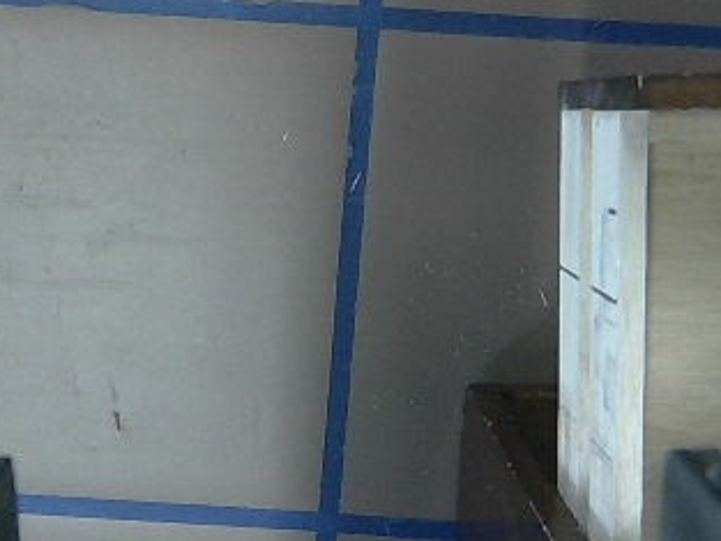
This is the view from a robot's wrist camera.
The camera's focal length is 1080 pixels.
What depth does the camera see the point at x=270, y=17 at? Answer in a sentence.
The point at x=270, y=17 sits 460 mm from the camera.
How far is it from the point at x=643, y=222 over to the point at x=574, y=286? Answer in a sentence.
A straight line from the point at x=643, y=222 to the point at x=574, y=286 would be 56 mm long.
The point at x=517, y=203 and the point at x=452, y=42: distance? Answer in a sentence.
The distance of the point at x=517, y=203 from the point at x=452, y=42 is about 77 mm.
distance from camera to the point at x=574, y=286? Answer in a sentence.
The scene depth at the point at x=574, y=286 is 376 mm.
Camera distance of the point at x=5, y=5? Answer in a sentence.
The scene depth at the point at x=5, y=5 is 449 mm.
